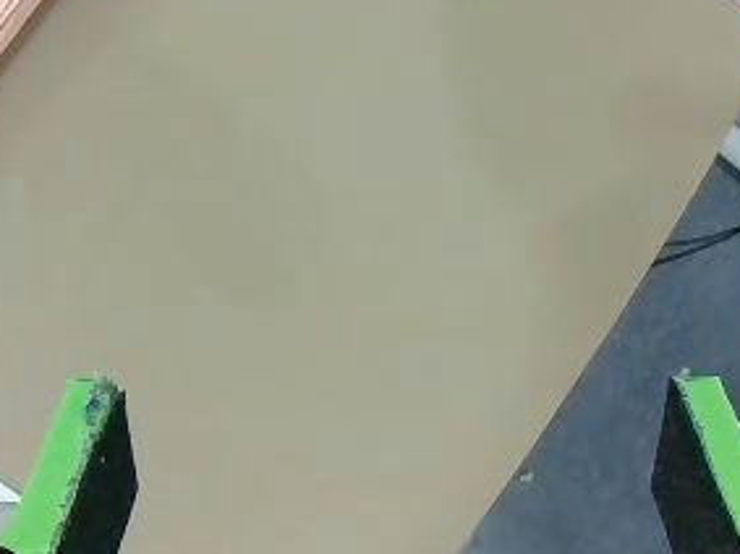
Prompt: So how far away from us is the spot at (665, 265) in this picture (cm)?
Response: 162.7

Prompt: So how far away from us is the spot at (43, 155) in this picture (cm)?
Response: 62.4

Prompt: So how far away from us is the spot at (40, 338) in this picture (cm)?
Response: 63.4

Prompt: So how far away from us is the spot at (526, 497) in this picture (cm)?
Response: 164.1

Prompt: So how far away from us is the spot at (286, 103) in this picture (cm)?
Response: 64.0

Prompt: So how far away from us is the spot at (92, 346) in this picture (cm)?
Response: 63.9

